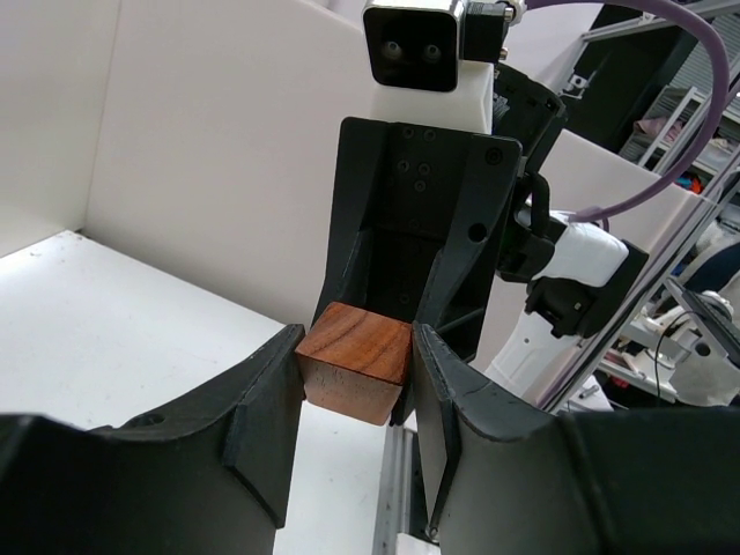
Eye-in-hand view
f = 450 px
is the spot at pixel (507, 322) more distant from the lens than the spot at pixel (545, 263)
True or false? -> True.
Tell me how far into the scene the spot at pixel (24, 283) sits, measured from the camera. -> About 707 millimeters.
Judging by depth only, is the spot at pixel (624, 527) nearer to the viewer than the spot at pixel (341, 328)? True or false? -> True.
